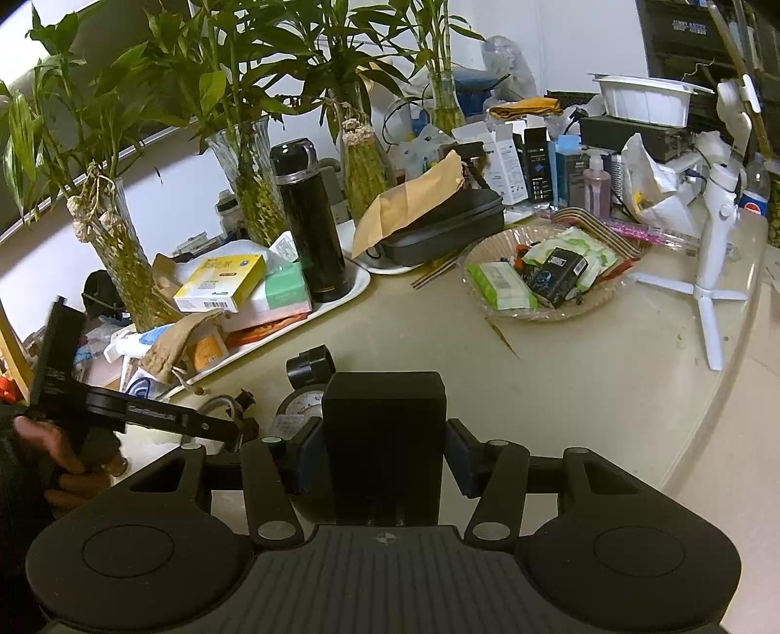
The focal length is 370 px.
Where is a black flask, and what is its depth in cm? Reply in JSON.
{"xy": [312, 225], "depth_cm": 47.6}
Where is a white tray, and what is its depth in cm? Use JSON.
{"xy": [361, 283], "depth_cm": 54.7}
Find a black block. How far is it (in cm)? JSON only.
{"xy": [384, 442], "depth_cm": 11.7}
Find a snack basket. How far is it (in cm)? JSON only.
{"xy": [541, 312], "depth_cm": 39.2}
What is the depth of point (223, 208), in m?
0.844
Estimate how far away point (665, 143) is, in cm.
46.2
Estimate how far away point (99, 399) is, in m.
0.191
